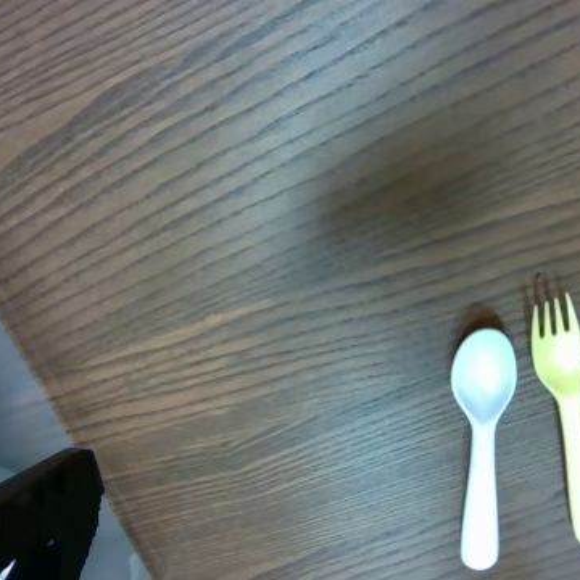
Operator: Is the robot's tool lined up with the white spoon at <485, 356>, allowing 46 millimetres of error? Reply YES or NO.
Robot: NO
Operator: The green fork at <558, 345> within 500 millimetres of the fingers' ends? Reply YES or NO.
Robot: YES
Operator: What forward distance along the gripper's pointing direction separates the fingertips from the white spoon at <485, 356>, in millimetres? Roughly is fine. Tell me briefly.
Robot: I'd say 149 millimetres.
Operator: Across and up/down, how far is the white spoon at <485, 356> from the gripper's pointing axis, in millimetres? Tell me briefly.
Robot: Move 71 millimetres to the right and 67 millimetres down.
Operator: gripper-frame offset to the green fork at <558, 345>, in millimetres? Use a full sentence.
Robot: Shift 107 millimetres to the right, 62 millimetres down and 151 millimetres forward.
